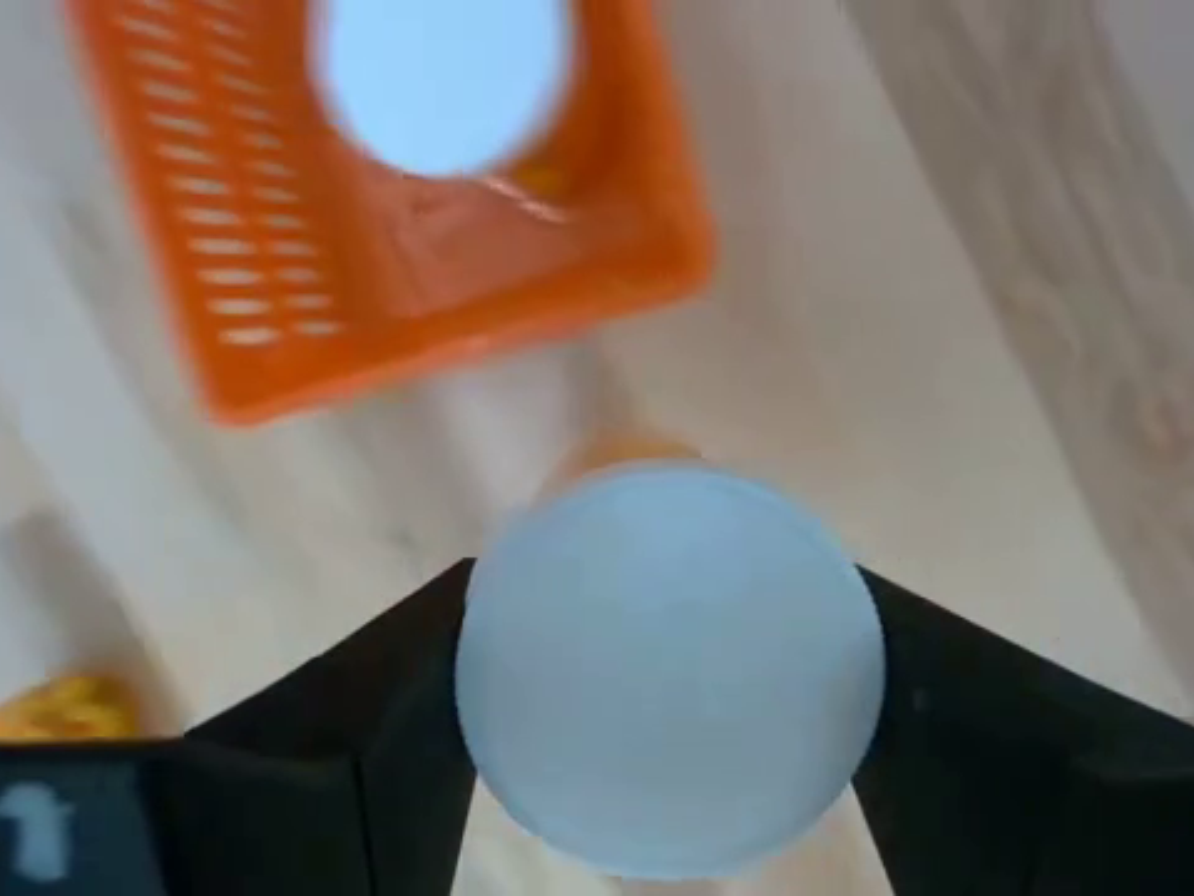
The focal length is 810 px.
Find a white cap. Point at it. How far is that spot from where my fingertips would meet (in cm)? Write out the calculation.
Where the fingertips would meet: pixel (663, 596), depth ≈ 11.0 cm
White cap: pixel (672, 658), depth ≈ 8.3 cm
Forward = object depth − fingertip depth = 8.3 − 11.0 = -2.7 cm
Right of the fingertips ≈ -0.1 cm
Down from the fingertips ≈ 0.2 cm
Total distance = √(forward² + right² + down²) = √((-2.7)² + (-0.1)² + 0.2²) = 2.7 cm
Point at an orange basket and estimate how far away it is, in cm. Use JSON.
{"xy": [359, 275], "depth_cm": 21.7}
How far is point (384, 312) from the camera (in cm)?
21.8
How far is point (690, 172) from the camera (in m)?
0.145
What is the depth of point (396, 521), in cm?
23.1
